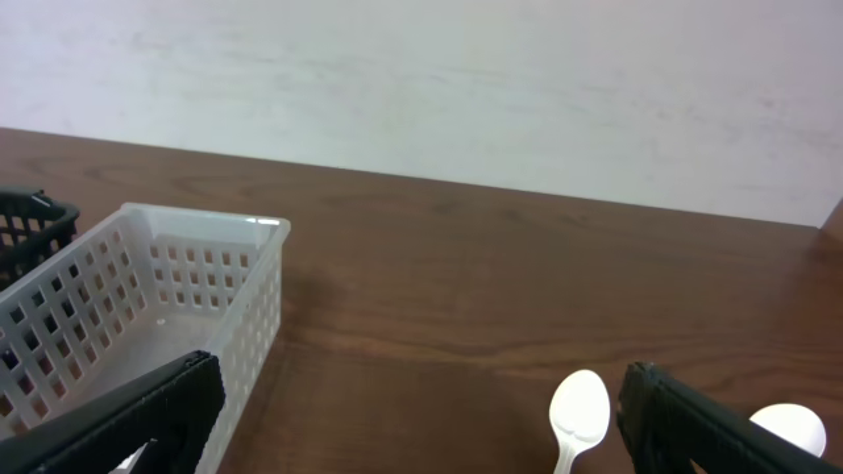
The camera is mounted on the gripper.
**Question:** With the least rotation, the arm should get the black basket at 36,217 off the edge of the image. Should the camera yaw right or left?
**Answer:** Right

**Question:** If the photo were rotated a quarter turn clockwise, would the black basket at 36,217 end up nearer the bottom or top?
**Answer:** Top

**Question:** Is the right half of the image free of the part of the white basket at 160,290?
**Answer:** Yes

